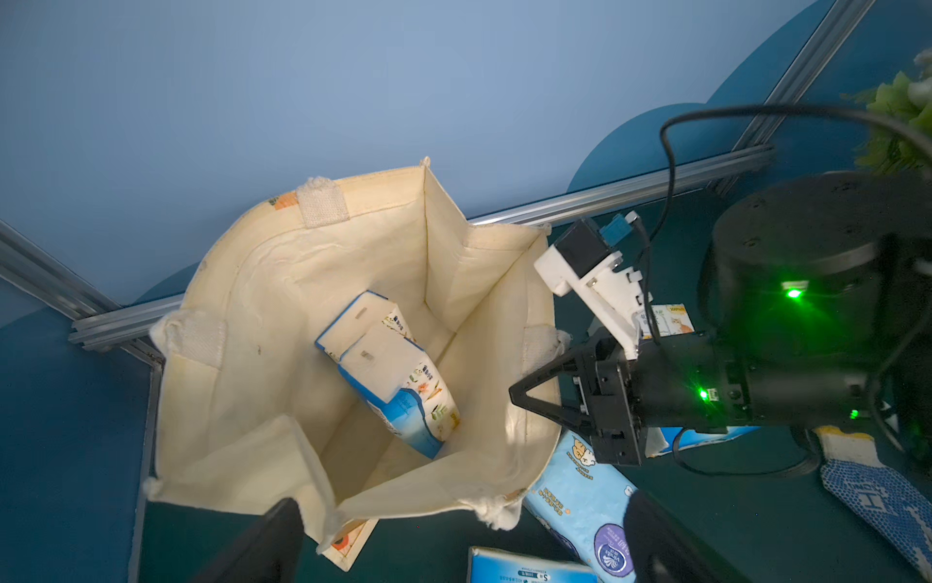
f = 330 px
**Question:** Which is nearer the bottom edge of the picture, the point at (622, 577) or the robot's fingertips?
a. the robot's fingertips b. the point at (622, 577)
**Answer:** b

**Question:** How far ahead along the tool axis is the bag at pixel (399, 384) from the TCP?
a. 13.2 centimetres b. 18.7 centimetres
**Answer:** b

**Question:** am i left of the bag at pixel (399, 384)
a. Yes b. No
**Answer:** b

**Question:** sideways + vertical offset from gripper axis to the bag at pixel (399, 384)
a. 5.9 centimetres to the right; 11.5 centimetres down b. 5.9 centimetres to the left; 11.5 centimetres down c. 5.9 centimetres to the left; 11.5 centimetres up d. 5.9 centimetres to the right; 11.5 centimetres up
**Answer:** b

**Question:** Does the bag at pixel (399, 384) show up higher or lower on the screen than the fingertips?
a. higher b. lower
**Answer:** a

